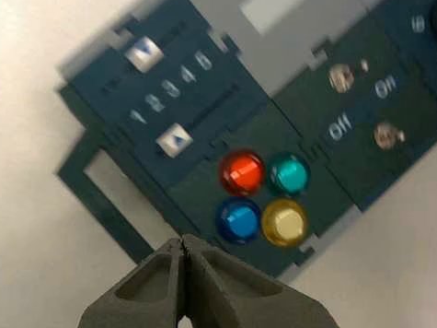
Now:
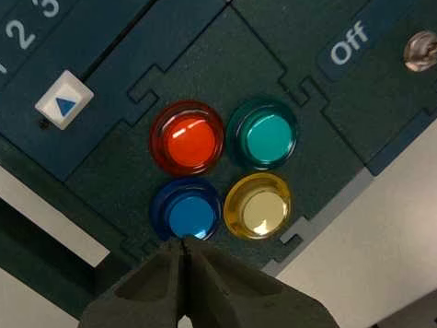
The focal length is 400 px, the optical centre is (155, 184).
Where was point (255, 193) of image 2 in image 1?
[283, 213]
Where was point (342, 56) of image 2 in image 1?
[337, 134]
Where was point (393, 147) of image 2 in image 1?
[373, 194]
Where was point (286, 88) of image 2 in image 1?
[303, 149]
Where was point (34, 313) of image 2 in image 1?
hidden
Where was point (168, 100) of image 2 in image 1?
[234, 148]
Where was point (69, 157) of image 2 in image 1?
[171, 175]
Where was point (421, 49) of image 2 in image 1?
[384, 133]
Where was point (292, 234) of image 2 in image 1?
[307, 246]
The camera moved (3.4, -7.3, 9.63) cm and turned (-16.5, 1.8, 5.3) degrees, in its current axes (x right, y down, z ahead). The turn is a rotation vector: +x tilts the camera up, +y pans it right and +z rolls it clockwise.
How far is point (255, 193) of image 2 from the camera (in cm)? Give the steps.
Same point in image 1: (283, 213)
Lens distortion: small
Without the rotation = (283, 213) rotated by (16.5, -1.8, -5.3) degrees = (269, 85)
Shift in y = 85 − 193 = -108 px
Pixels from centre = 85 − 184 = -99 px
Depth = (focal length × move down − pixels from centre × move ahead) ÷ shift = (400 × (-7.3) − (-99) × 9.63) ÷ (-108) = (-2920 − (-953.37)) ÷ (-108) = -1966.63 ÷ (-108) = 18.2 cm
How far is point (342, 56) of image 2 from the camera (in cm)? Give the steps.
Same point in image 1: (337, 134)
Lens distortion: small
Without the rotation = (337, 134) rotated by (16.5, -1.8, -5.3) degrees = (326, -7)
Shift in y = -7 − 56 = -63 px
Pixels from centre = -7 − 184 = -191 px
Depth = (focal length × move down − pixels from centre × move ahead) ÷ shift = (400 × (-7.3) − (-191) × 9.63) ÷ (-63) = (-2920 − (-1839.33)) ÷ (-63) = -1080.67 ÷ (-63) = 17.2 cm
